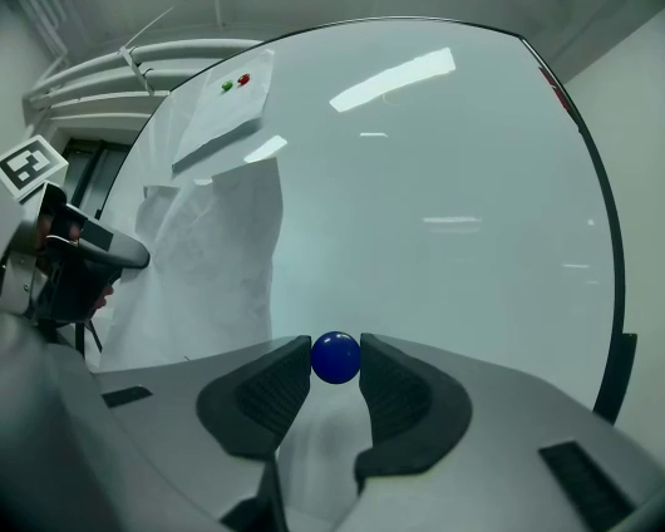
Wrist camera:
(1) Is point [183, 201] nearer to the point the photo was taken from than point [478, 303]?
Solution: No.
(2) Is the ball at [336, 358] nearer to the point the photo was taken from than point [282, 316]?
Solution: Yes.
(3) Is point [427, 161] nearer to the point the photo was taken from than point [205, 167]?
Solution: Yes.
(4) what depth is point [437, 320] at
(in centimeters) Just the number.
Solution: 12
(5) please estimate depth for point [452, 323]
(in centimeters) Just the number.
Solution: 12
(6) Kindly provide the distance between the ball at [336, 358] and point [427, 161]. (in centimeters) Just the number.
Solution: 17
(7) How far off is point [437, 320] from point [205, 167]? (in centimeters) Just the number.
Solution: 33
